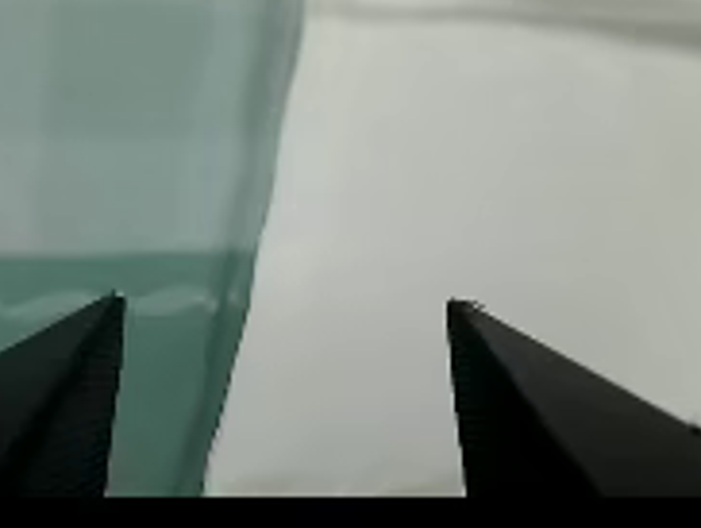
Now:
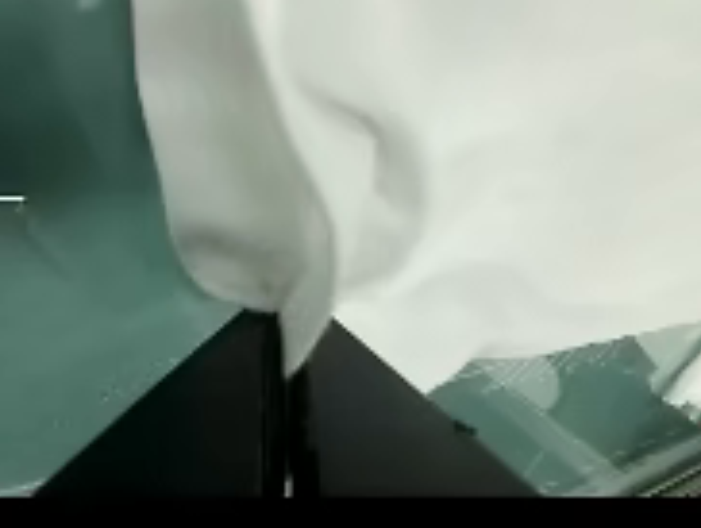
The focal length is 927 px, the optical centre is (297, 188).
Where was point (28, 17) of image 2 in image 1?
[160, 329]
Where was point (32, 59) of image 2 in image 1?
[165, 346]
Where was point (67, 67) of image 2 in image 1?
[182, 348]
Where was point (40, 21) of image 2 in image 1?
[166, 330]
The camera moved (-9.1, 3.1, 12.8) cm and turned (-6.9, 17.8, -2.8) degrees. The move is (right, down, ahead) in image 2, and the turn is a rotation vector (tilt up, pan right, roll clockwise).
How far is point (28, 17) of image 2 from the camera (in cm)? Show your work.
In image 1: (160, 329)
Lens distortion: small
Corrected for the turn = (160, 329) rotated by (6.9, -17.8, 2.8) degrees = (-161, 209)
Shift in y = 209 - 17 = 192 px
Pixels from centre = 209 - 188 = 21 px
Depth = (focal length × move down - pixels from centre × move ahead) / shift = (927 × 3.1 - 21 × 12.8) / 192 = (2873.7 - 268.8) / 192 = 2604.9 / 192 = 13.6 cm
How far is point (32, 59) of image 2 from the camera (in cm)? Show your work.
In image 1: (165, 346)
Lens distortion: small
Corrected for the turn = (165, 346) rotated by (6.9, -17.8, 2.8) degrees = (-155, 227)
Shift in x = -155 - 32 = -187 px
Pixels from centre = -155 - 297 = -452 px
Depth = (focal length × move right - pixels from centre × move ahead) / shift = (927 × (-9.1) - (-452) × 12.8) / (-187) = (-8435.7 - (-5785.6)) / (-187) = -2650.1 / (-187) = 14.2 cm
